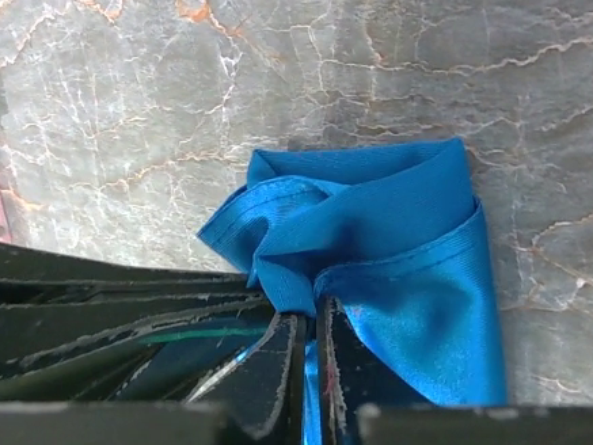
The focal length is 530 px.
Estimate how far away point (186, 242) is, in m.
0.220
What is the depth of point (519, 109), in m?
0.127
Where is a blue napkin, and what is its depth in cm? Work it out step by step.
Location: (375, 229)
Edges: (249, 285), (491, 271)
Size in the image = sqrt((491 - 249)^2 + (285 - 271)^2) = 242 px
Actual size ≈ 6.4 cm
Distance = focal length * actual size / size in the image = 530 * 6.4 / 242 = 14.0 cm
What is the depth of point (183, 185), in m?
0.210
